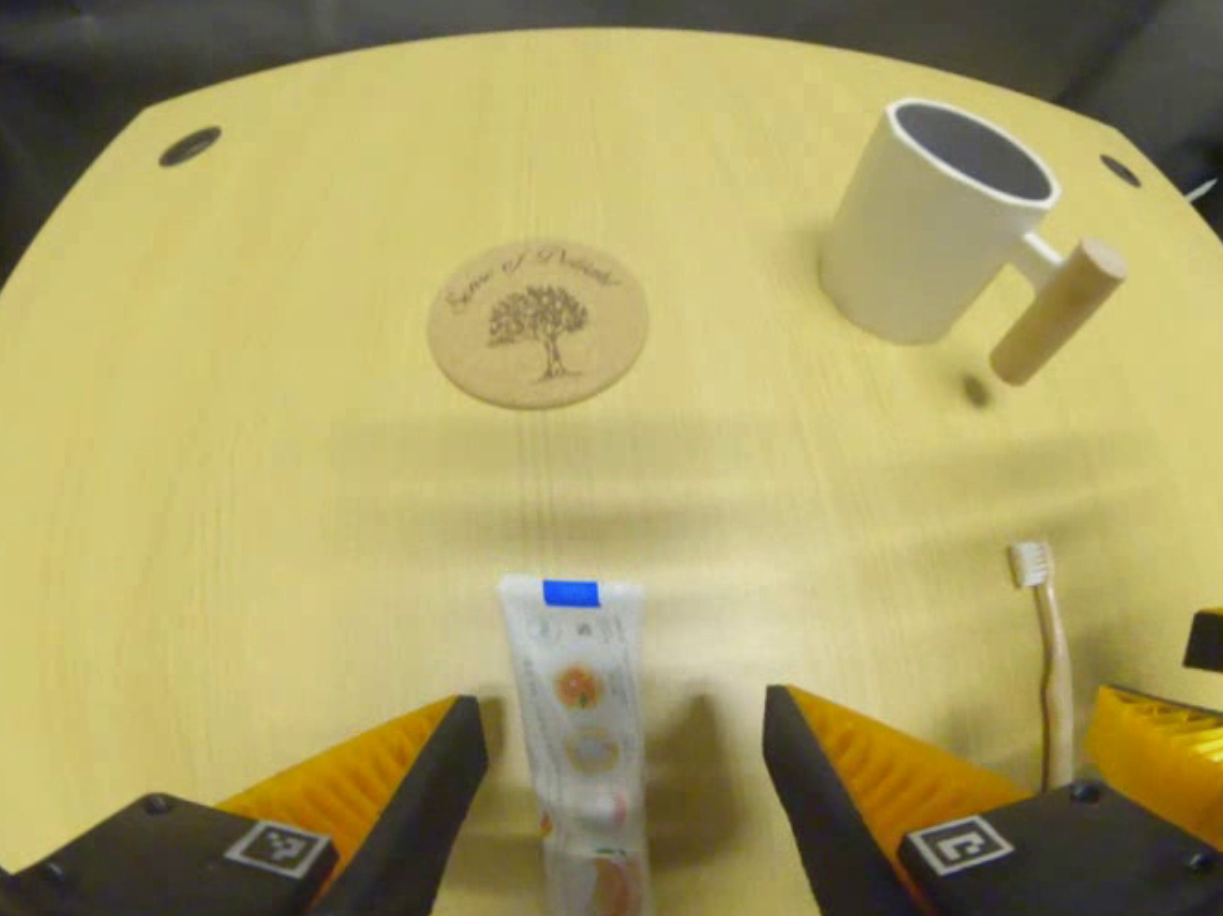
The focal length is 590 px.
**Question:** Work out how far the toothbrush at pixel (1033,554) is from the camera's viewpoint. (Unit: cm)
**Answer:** Looks like 21.3 cm.

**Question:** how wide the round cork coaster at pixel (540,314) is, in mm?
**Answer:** Roughly 98 mm.

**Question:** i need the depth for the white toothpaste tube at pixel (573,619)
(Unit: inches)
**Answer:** I'd say 7.5 in.

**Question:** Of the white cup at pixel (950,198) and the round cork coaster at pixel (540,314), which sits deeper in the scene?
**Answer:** The round cork coaster, I'd say.

